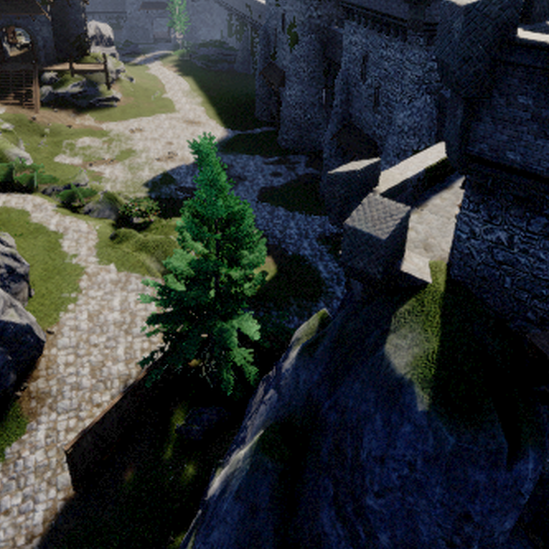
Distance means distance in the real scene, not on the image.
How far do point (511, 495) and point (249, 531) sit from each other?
7250 mm

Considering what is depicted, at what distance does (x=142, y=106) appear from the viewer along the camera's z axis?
5658 cm

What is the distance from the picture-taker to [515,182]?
10.4 meters

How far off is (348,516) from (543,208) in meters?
8.33

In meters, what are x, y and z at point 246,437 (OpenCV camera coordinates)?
(-0.71, 5.13, 18.65)

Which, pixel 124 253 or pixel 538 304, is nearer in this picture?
pixel 538 304

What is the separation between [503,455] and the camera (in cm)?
1066

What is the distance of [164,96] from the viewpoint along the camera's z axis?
198 feet

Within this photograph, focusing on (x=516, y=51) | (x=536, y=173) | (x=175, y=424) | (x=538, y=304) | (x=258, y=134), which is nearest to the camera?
(x=516, y=51)

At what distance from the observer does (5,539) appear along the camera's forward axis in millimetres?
19481

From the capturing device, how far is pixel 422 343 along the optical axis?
40.0 ft

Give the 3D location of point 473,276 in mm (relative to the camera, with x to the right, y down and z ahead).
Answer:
(5005, 27, 12702)

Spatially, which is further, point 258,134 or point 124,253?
point 258,134

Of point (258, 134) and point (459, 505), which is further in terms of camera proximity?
point (258, 134)

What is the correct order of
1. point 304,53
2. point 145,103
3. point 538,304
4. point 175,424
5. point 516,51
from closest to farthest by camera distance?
1. point 516,51
2. point 538,304
3. point 175,424
4. point 304,53
5. point 145,103

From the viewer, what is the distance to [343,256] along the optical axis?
571 inches

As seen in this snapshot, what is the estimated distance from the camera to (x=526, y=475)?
10.7 m

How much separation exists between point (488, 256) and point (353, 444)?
219 inches

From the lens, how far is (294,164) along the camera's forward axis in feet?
149

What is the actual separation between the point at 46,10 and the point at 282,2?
906 inches

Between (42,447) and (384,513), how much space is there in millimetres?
13784

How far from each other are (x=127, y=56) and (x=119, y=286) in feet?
198

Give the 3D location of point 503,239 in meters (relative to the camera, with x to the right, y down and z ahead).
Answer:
(5.38, -0.81, 11.69)
